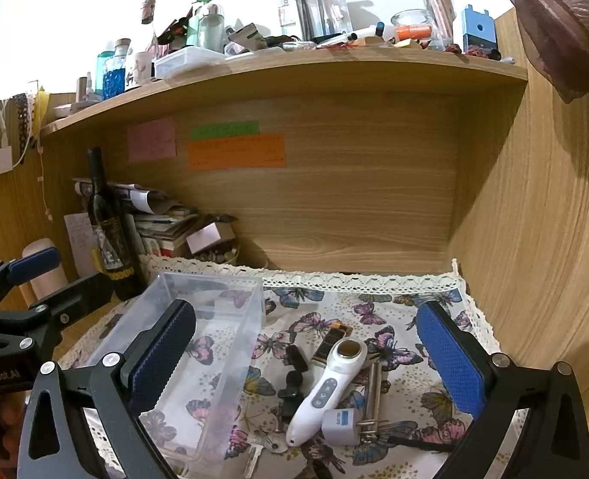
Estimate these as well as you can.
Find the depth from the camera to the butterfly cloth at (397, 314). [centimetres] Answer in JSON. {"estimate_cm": 37.5}
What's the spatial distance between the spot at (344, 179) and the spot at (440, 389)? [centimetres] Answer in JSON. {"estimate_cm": 36.8}
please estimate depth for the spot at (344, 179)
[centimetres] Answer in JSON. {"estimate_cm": 45.9}
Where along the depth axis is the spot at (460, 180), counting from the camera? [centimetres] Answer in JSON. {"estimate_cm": 39.0}
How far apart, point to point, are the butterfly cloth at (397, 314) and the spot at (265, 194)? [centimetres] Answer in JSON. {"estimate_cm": 31.8}
